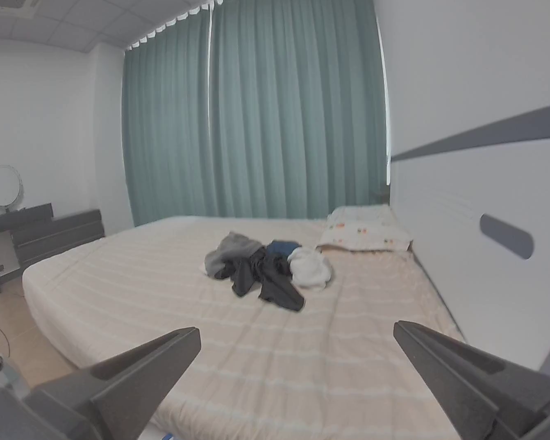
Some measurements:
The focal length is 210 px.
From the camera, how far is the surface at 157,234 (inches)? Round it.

57 inches

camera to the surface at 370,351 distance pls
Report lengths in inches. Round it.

15 inches

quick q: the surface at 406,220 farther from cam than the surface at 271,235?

no

